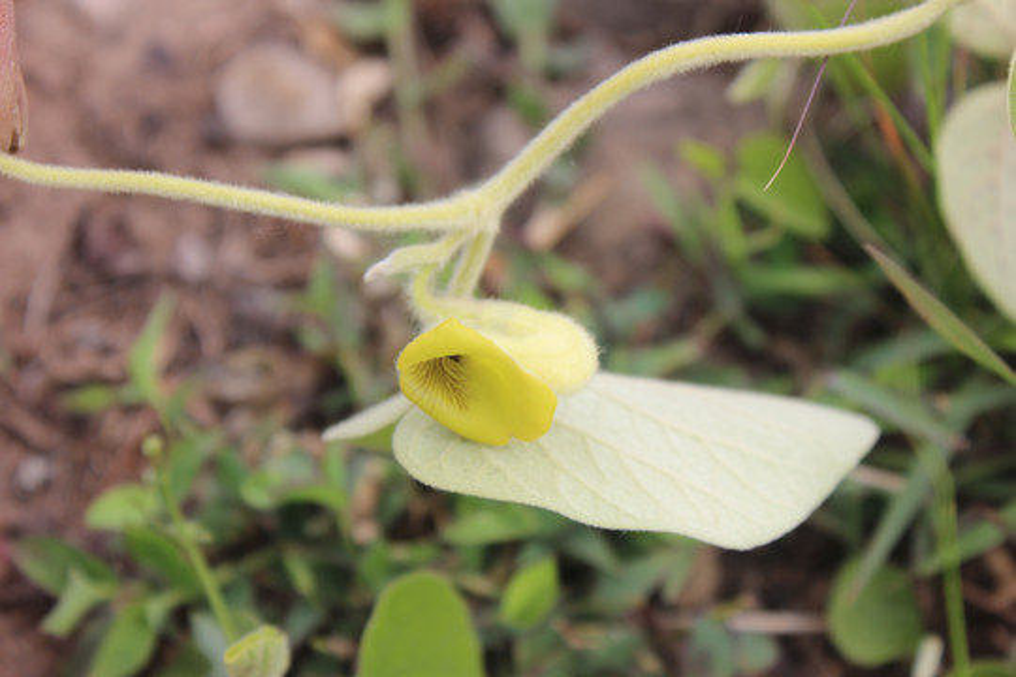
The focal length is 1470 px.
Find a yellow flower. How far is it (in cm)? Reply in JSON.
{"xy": [495, 369], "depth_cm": 16.7}
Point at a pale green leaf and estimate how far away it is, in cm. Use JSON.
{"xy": [659, 459], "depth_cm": 18.3}
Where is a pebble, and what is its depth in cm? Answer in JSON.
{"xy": [277, 98], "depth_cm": 27.7}
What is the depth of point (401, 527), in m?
0.222
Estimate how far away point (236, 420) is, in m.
0.238
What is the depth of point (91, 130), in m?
0.262
